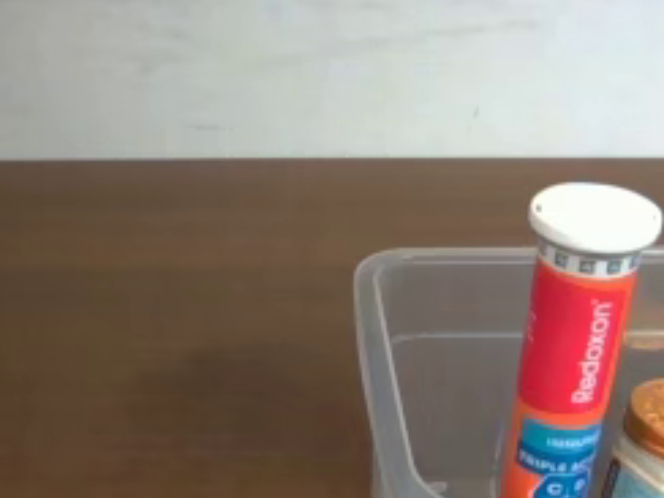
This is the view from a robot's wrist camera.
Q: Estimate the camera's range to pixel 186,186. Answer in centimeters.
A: Approx. 58.6 centimeters.
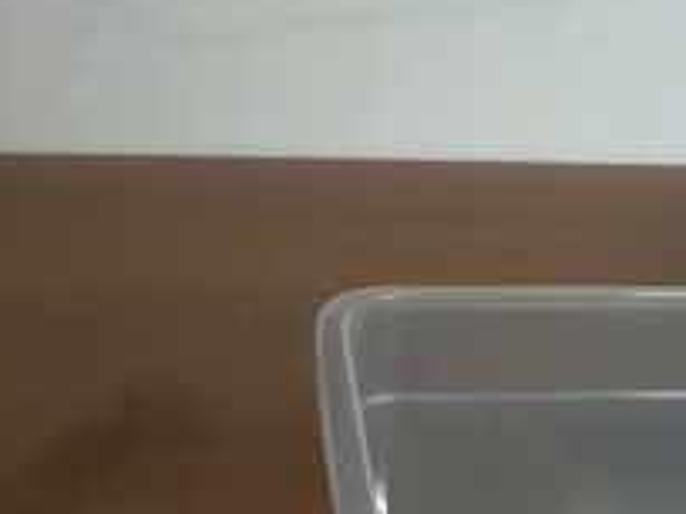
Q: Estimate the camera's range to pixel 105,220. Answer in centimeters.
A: Approx. 55.1 centimeters.
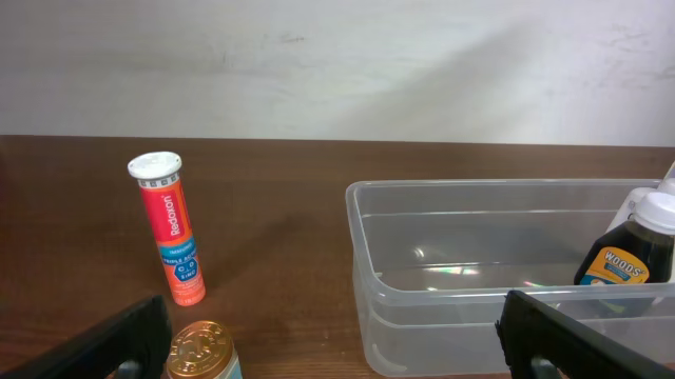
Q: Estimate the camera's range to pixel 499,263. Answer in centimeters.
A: Approx. 36.0 centimeters.
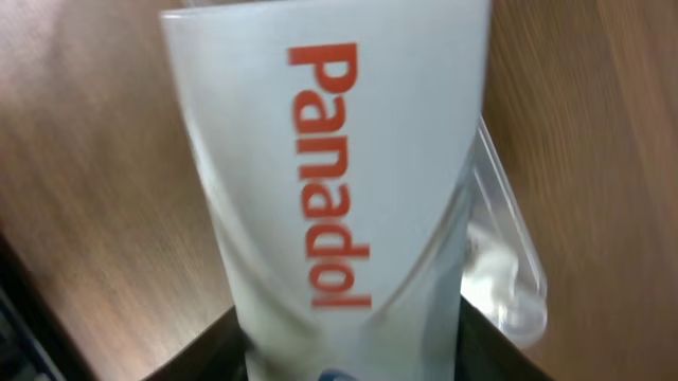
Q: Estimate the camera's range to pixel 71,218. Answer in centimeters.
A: Approx. 32.6 centimeters.
